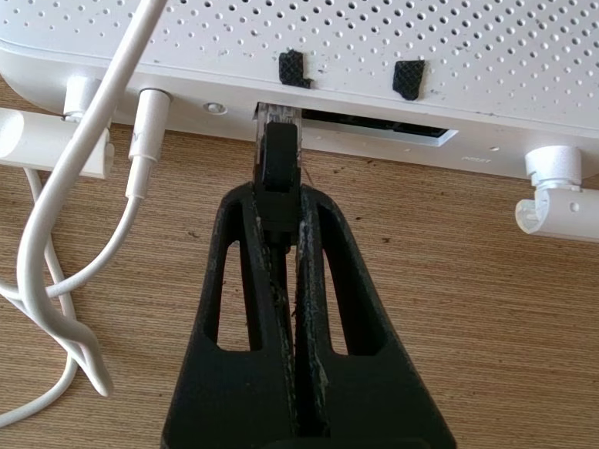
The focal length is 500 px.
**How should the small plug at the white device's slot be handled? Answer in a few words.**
Keep it straight and push gently.

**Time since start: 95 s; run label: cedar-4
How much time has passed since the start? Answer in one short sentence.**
It has been 95 seconds since the start.

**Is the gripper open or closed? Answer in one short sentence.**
The gripper is closed on a small plug.

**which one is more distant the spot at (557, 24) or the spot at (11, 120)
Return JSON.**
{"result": "spot at (557, 24)"}

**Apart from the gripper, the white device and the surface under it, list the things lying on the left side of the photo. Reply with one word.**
Cables

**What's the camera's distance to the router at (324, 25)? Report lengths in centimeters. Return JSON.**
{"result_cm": 12.9}

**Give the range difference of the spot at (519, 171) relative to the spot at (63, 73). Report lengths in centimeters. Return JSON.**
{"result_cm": 4.5}

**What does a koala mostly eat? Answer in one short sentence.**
A koala mostly eats eucalyptus leaves.

